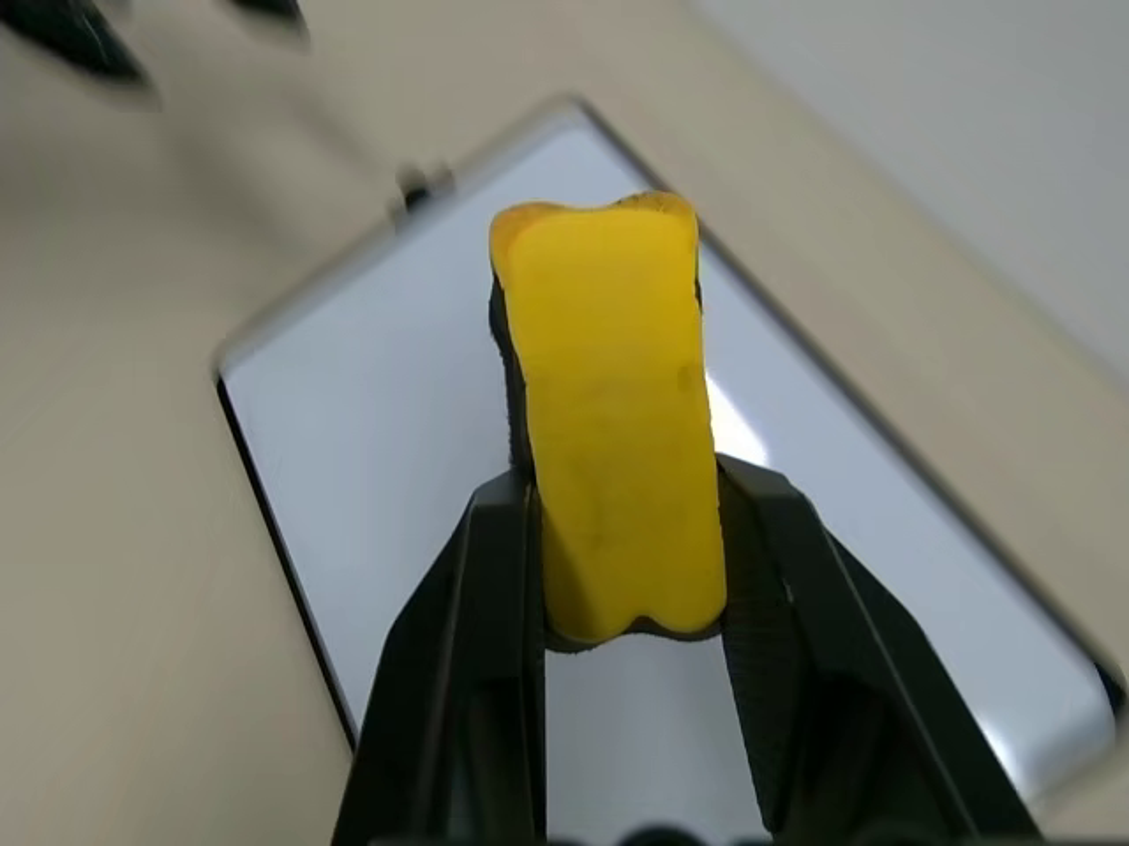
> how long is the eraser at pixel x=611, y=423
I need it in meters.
0.053 m
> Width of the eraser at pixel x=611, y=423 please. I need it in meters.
0.023 m
